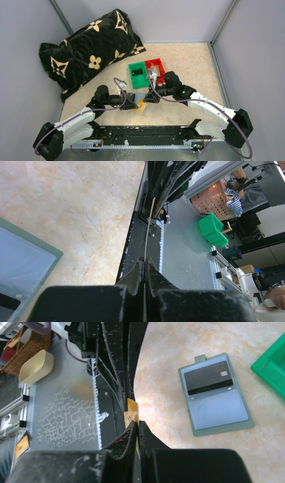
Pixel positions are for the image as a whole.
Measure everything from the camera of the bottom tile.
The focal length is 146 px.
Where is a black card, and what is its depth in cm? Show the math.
Pixel: (208, 377)
Edge pixels: (204, 366), (211, 390)
Size in pixels = sqrt((211 - 204)**2 + (390 - 366)**2) = 25 px
Actual size ~ 5.3 cm
Depth = focal length * actual size / size in pixels = 146 * 5.3 / 25 = 31.0 cm
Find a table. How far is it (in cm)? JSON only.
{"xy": [161, 389], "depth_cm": 35.4}
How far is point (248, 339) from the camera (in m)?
0.288
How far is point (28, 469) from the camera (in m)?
0.031
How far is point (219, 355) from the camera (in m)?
0.301
